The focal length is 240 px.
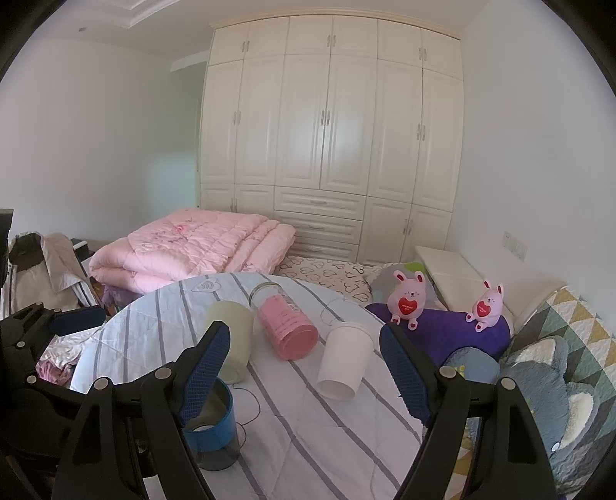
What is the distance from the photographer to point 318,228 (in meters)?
2.033

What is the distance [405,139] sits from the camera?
1588 millimetres

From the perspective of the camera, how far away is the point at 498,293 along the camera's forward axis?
56.1 cm

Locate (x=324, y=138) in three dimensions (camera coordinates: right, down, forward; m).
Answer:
(0.168, -1.015, 1.725)

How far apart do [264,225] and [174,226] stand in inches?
23.20

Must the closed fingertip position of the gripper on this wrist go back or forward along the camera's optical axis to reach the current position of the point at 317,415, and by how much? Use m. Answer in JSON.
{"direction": "forward", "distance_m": 0.117}

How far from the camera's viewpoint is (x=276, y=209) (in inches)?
80.37

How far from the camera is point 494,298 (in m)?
0.567

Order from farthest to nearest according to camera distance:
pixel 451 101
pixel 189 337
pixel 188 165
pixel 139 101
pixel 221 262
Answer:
pixel 188 165 → pixel 139 101 → pixel 451 101 → pixel 221 262 → pixel 189 337

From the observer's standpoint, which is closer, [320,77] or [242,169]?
[320,77]

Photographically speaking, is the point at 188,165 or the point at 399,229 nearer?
the point at 399,229

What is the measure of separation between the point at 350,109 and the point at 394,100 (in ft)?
1.254

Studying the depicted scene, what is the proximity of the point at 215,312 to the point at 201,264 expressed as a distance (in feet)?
2.362

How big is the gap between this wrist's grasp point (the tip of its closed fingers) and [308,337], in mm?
210

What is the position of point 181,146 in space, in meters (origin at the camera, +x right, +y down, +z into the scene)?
(-1.722, -1.669, 2.753)

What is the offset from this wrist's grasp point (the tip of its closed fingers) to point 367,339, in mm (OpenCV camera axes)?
(84, 64, 168)

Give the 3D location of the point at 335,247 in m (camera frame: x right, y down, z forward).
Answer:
(0.283, -0.144, 2.065)

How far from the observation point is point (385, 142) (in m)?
1.634

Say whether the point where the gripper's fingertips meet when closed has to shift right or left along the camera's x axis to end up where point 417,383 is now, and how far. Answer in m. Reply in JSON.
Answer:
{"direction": "right", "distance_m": 0.040}

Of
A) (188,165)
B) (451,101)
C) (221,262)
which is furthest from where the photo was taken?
(188,165)

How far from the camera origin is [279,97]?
1635 mm

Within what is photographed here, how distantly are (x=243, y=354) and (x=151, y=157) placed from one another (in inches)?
120.21

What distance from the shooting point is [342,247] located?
80.87 inches

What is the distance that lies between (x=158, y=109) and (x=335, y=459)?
345.4 centimetres

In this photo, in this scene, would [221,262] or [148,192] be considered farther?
[148,192]

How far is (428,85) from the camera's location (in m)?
1.330

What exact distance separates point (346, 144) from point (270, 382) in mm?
1850
